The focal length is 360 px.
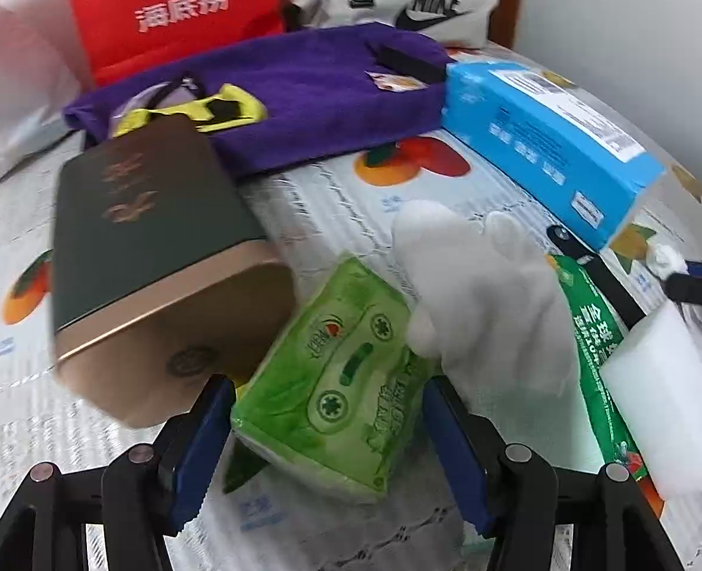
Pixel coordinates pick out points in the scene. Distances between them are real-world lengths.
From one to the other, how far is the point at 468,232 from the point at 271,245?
0.061m

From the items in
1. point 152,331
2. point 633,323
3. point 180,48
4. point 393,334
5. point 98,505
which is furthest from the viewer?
point 180,48

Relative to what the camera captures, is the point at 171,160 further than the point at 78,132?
No

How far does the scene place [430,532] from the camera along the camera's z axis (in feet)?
0.345

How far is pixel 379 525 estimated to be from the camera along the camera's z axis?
10.6 centimetres

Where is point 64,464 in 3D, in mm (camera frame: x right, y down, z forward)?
(-120, 76, 104)

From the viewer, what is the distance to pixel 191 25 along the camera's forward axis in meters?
0.284

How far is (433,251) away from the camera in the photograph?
108 millimetres

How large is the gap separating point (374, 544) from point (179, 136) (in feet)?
0.587

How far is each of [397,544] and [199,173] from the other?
0.492 ft

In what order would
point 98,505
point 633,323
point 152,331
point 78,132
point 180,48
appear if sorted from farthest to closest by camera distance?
point 180,48 > point 78,132 > point 633,323 > point 152,331 > point 98,505

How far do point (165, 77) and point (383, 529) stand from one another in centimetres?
39.3

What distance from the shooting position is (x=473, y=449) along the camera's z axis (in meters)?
0.077

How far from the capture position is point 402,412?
10.8 centimetres

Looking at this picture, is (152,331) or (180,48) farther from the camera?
(180,48)

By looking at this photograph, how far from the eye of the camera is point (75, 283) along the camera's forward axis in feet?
0.292

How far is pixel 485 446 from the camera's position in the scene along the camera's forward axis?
3.06 inches

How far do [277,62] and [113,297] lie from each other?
34.6 cm

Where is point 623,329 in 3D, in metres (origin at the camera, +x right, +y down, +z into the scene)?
(0.149, 0.023, 0.156)

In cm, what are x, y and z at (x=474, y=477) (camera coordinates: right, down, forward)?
(2.9, 4.4, 7.1)

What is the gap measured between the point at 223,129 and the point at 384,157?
0.352 feet

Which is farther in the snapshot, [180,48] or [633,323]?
[180,48]

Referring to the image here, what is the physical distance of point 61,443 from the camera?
0.110 metres
